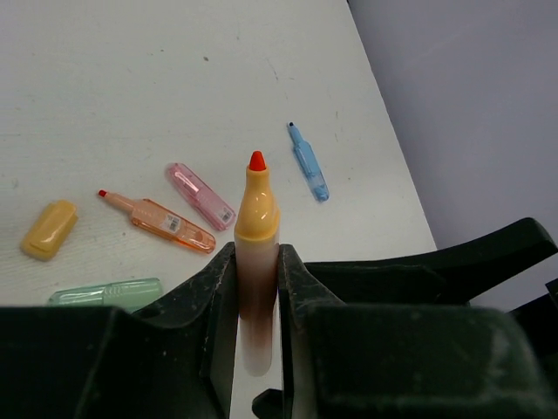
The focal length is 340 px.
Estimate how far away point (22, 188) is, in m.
0.265
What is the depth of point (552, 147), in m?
0.542
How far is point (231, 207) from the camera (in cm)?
38.3
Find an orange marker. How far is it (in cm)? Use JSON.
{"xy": [256, 229], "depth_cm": 11.6}
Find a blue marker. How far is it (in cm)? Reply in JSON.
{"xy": [302, 150], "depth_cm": 46.3}
